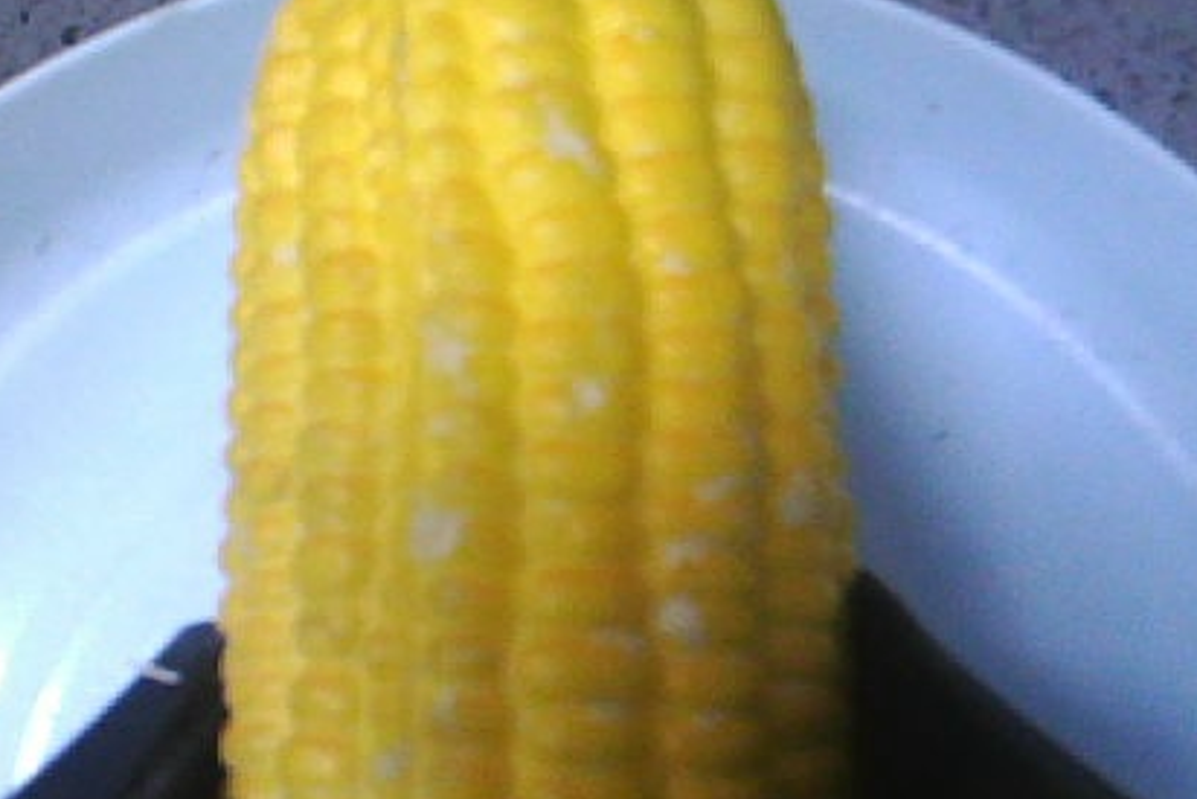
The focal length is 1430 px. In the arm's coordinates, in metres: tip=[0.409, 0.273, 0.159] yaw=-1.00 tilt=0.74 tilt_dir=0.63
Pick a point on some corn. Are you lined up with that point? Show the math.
Corn: pixel (536, 550)
Spot straight below the gripper: (553, 719)
Offset right in the picture ~ 0.000 m
Offset up in the picture ~ 0.007 m
Picture right, in the arm's axes = (cos(yaw), sin(yaw)) = (cos(-1.00), sin(-1.00)) = (0.540, -0.841)
Picture up, in the arm's axes = (-sin(yaw), cos(yaw)) = (0.841, 0.540)
Move = offset right * picture right + offset up * picture up = 0.000 * (0.540, -0.841) + 0.007 * (0.841, 0.540) = (0.006, 0.004) m
Goal = tip + move = (0.409, 0.273) + (0.006, 0.004) = (0.415, 0.277) m
Distance to move = sqrt(0.006**2 + 0.004**2) = 0.007 m
Lined up (within 0.02 m)? 0.007 < 0.02, so yes
